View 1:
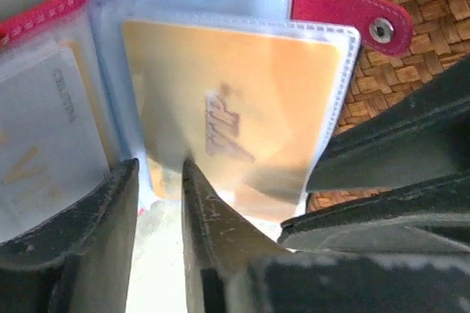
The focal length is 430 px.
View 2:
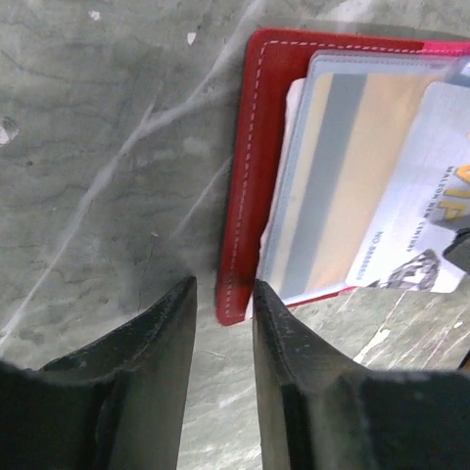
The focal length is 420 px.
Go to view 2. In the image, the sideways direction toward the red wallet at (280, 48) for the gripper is right.
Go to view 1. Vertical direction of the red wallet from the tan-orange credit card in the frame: up
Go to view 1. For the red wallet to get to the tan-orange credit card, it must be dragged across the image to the left.
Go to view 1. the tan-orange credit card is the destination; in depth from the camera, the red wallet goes closer
